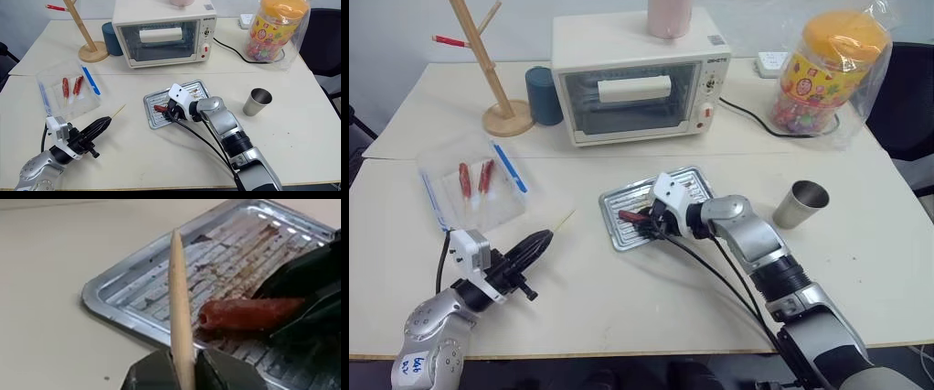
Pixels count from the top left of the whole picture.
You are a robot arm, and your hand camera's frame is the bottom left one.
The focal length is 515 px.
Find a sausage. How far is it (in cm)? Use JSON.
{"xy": [248, 313], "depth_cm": 24.9}
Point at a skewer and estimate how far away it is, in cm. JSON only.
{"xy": [181, 319], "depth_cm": 11.3}
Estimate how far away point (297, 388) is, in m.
0.227
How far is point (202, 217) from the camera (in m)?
0.384
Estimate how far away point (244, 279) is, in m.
0.310
